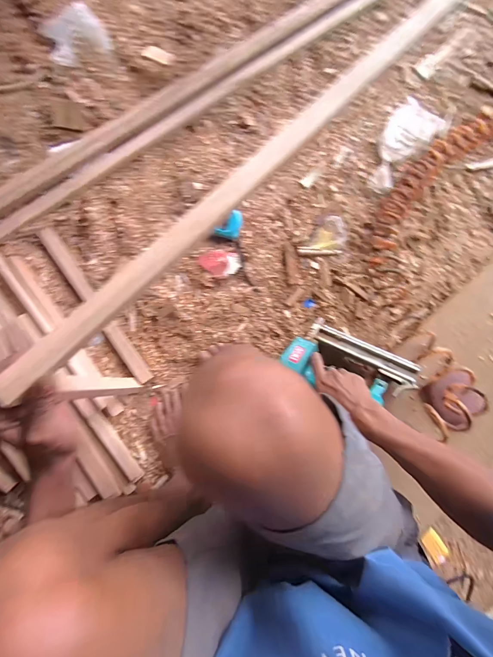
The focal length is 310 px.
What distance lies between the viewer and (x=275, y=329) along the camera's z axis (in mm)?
651

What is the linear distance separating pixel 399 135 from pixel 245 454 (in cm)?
80.6

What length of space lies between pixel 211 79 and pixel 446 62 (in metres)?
0.572

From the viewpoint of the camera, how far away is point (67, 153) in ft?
1.984

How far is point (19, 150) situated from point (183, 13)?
443 mm

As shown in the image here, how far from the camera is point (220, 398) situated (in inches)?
7.84

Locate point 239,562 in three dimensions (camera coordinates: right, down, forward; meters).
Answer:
(-0.007, 0.256, 0.345)

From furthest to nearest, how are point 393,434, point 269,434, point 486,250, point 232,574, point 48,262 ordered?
point 486,250 > point 48,262 > point 393,434 > point 232,574 > point 269,434

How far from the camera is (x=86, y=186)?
60.7 cm

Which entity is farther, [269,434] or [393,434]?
[393,434]

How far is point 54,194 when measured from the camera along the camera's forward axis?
0.599 m

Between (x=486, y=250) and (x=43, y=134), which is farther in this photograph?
(x=486, y=250)

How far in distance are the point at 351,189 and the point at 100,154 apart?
1.723ft

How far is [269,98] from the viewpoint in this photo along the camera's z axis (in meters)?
0.687

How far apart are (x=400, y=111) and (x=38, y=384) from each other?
88.2cm

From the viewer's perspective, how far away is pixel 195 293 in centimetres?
62.8

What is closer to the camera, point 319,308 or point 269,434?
point 269,434

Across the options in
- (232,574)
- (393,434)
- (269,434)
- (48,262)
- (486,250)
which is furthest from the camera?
(486,250)

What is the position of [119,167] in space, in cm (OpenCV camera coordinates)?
(-25.2, -32.0, 62.5)

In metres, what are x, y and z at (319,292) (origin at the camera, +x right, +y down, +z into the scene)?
(0.151, -0.074, 0.652)

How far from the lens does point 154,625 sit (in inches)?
8.86

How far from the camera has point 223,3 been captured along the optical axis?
2.197 ft

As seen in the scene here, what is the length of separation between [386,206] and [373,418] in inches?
19.00
